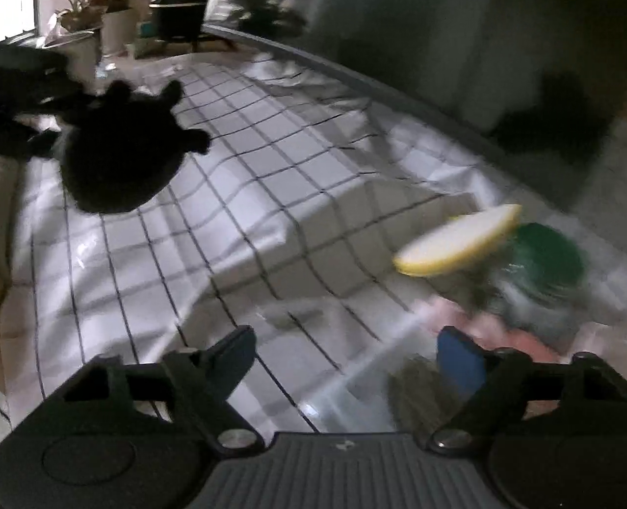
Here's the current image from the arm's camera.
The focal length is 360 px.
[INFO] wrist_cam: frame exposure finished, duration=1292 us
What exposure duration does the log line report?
The log line reports an exposure duration of 1292 us.

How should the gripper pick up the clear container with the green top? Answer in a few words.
Grip its sides gently, keeping it upright.

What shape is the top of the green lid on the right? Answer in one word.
Round

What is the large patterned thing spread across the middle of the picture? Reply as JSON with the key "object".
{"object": "white cloth with a dark grid pattern"}

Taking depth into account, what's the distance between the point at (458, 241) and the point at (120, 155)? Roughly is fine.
225mm

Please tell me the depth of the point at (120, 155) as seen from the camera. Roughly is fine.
163mm

